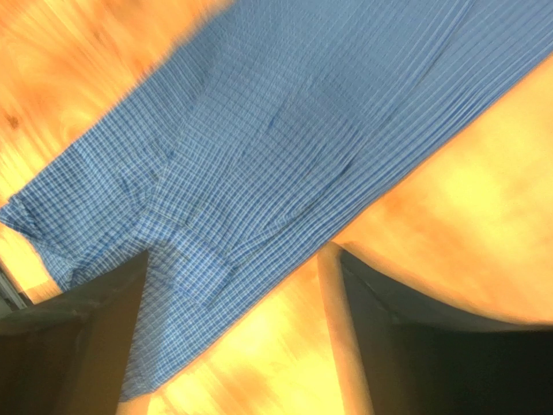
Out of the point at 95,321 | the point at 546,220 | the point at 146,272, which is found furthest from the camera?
the point at 546,220

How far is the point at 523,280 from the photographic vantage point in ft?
1.126

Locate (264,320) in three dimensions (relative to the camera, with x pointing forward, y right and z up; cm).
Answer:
(36.5, -1.2, -11.1)

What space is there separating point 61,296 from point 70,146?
0.363 metres

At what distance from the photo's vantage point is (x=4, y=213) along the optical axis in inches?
15.47

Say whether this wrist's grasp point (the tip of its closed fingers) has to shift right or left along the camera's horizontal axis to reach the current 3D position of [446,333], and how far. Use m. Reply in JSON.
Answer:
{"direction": "right", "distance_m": 0.039}

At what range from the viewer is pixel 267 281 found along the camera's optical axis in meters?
0.358

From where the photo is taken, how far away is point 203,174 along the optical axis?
14.44 inches

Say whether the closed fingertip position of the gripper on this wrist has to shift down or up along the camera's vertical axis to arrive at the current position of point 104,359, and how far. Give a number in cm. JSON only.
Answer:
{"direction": "down", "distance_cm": 1.8}

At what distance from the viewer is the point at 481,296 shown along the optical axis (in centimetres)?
34.6

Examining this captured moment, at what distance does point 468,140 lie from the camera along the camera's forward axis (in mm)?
352

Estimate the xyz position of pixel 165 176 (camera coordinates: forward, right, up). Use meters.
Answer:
(0.377, -0.116, 0.033)

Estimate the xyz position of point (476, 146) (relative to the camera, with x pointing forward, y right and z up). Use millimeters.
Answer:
(351, 180, 56)

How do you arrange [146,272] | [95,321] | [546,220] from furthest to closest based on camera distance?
[546,220], [146,272], [95,321]

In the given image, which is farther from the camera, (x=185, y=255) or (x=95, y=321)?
(x=185, y=255)

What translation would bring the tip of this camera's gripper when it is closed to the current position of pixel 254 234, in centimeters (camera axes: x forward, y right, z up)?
(20.7, -0.9, -0.9)

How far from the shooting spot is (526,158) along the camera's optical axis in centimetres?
34.6

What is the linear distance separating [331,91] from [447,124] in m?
0.110

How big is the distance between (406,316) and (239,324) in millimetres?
313

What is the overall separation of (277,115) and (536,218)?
24.8cm

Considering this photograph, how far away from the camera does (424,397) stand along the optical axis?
0.068 meters

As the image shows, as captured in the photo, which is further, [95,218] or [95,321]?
[95,218]

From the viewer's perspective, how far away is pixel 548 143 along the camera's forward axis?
0.345 metres

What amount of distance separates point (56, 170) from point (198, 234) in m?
0.180

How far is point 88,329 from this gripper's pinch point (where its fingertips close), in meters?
0.080

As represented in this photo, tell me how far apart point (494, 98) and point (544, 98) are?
4.0 cm

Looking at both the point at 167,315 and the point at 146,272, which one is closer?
the point at 146,272
